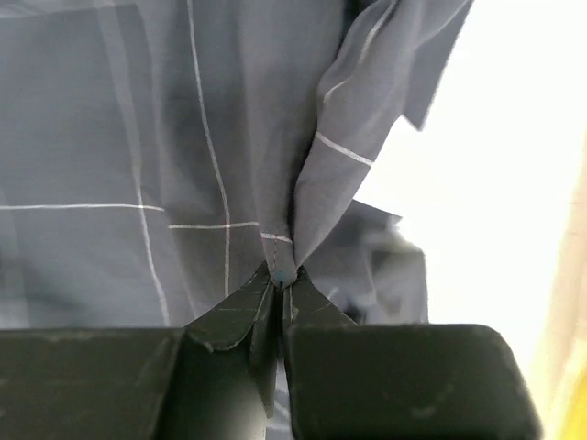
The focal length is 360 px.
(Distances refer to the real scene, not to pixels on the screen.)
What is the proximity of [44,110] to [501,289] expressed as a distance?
0.284 meters

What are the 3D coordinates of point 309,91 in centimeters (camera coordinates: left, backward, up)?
(-0.6, -14.8, 5.5)

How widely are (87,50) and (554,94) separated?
9.05 inches

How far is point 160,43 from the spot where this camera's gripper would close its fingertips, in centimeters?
11.3

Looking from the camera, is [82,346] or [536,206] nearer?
[82,346]

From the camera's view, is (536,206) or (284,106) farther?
(536,206)

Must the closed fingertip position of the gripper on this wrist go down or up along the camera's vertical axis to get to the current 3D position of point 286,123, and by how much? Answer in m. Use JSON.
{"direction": "up", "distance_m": 0.059}

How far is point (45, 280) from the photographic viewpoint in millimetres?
218

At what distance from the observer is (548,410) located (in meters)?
0.250

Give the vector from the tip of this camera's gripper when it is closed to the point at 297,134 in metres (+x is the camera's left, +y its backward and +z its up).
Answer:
(-0.006, -0.002, 0.055)

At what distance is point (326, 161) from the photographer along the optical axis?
14.3 cm

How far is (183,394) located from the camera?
4.0cm

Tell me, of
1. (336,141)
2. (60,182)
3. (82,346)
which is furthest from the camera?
(60,182)

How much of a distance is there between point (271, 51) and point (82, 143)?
11.8cm

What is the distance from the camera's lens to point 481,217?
211mm

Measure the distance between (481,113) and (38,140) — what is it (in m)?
0.233

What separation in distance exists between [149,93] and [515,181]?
0.201 m

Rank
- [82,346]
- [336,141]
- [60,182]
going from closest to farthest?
[82,346]
[336,141]
[60,182]

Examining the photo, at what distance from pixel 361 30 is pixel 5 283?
24.5 cm

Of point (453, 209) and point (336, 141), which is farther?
point (453, 209)

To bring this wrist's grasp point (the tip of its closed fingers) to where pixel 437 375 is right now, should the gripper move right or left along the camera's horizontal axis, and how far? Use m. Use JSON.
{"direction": "right", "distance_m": 0.018}

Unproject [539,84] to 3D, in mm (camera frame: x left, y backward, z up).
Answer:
(-121, -176, 70)

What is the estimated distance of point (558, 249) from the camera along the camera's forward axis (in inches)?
8.49

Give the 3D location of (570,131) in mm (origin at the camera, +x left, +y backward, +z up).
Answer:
(-141, -182, 48)

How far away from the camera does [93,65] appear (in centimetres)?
17.4

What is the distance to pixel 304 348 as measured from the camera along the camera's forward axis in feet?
0.109

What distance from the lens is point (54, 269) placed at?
8.48 inches
